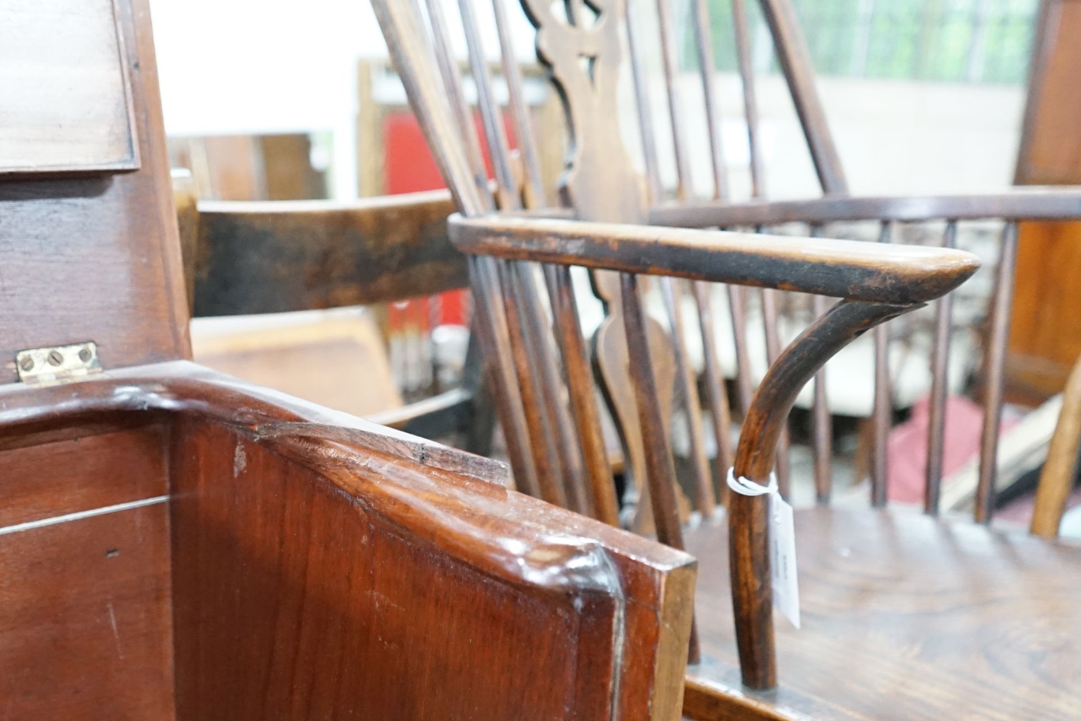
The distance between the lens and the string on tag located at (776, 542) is 763 mm.
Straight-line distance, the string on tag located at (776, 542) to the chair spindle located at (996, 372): 363 mm.
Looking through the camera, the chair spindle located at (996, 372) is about 1018 mm away.
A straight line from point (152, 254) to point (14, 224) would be 79 mm long.
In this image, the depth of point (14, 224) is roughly 756 mm.
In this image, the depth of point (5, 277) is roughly 756 mm.
